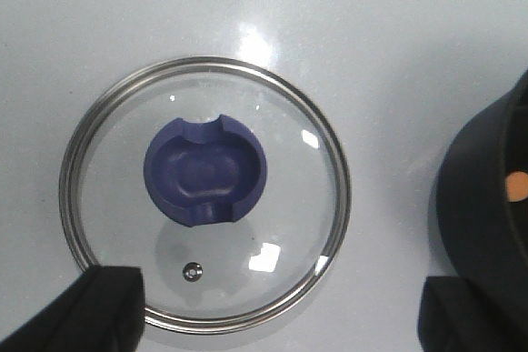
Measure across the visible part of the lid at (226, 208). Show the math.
Physical span ≈ 17.7 cm
Edges: (96, 103), (316, 281)
Apparent span = √((316 - 96)² + (281 - 103)²) = 283 px
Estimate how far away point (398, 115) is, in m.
0.30
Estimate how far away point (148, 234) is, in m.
0.27
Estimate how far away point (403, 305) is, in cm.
28.0
